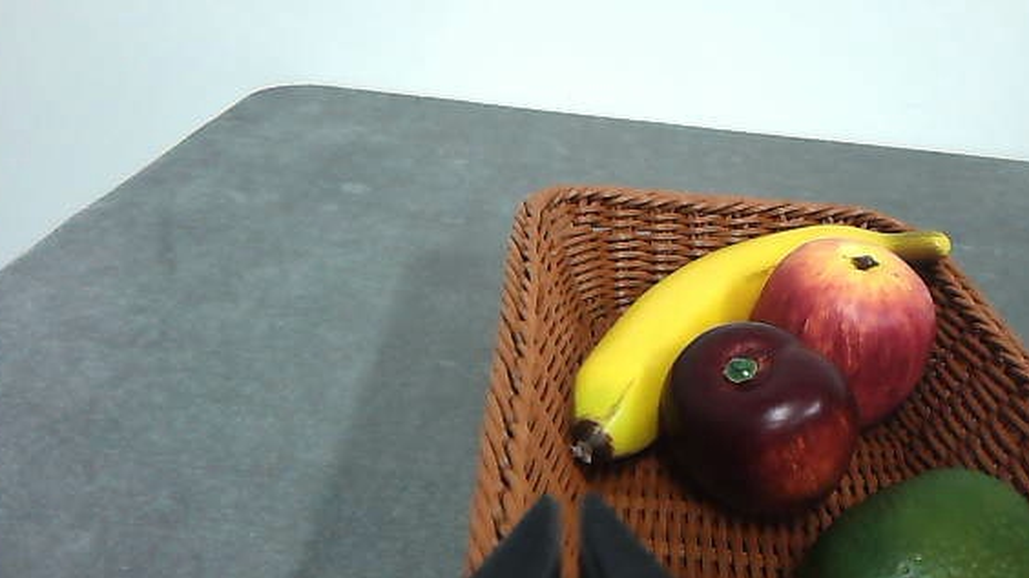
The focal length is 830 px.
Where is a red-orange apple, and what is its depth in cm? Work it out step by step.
Location: (845, 296)
Opposite edges: (791, 254), (918, 377)
Apparent size = √((918 - 791)² + (377 - 254)²) = 177 px
Actual size ≈ 6.8 cm
Depth = focal length · actual size / apparent size = 830 · 6.8 / 177 = 31.9 cm
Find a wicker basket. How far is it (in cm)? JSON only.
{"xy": [590, 247], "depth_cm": 40.3}
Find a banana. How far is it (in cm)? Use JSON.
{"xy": [716, 287], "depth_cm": 34.9}
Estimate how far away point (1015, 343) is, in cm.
31.2
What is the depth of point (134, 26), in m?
0.685
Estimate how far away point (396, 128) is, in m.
0.649
